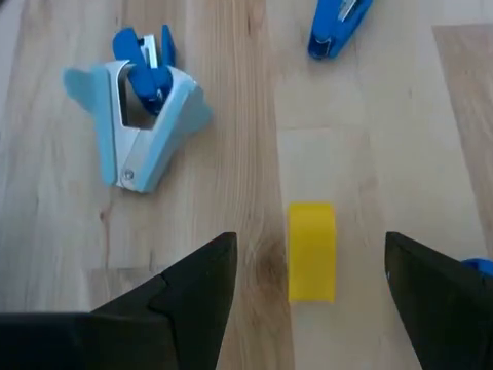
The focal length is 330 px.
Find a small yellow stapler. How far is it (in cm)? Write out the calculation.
Location: (311, 252)
Edges: (312, 201), (312, 301)
Span in pixels = 301 - 201 = 100 px
Actual span ≈ 3.7 cm
Depth = focal length × actual span / span in pixels = 330 × 3.7 / 100 = 12.2 cm
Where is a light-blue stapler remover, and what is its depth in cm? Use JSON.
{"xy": [142, 114], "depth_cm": 15.8}
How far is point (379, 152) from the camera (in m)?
0.155
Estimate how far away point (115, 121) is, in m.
0.139
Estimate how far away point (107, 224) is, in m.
0.144
